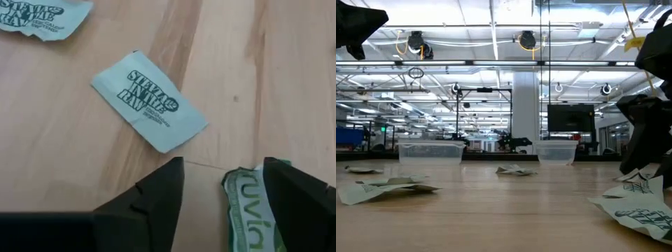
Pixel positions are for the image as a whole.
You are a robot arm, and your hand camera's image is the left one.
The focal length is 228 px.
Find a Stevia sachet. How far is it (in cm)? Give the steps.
Location: (148, 110)
Edges: (128, 122), (170, 80)
Span in pixels = √((170 - 128)² + (122 - 80)²) = 59 px
True span ≈ 3.4 cm
Depth = focal length × true span / span in pixels = 228 × 3.4 / 59 = 13.1 cm
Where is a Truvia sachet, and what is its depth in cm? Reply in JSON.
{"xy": [248, 210], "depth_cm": 10.8}
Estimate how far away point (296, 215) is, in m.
0.077
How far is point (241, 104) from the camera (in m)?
0.133
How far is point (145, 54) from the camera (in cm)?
13.7
